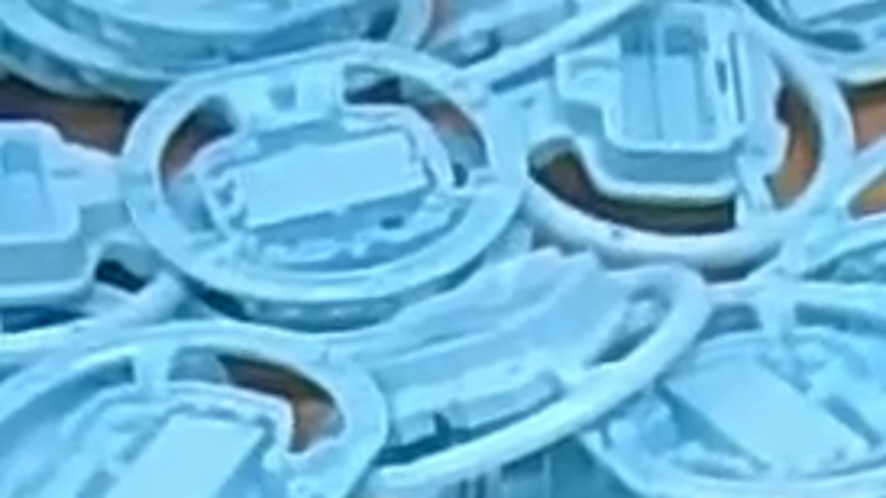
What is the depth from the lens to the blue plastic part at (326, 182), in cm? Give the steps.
Opposite edges: (124, 182), (529, 182)
True size across the view ≈ 11.0 cm
Size in the image = 529 - 124 = 405 px
Focal length ≈ 2180 px
Distance = focal length × true size / size in the image = 2180 × 11.0 / 405 = 59.2 cm
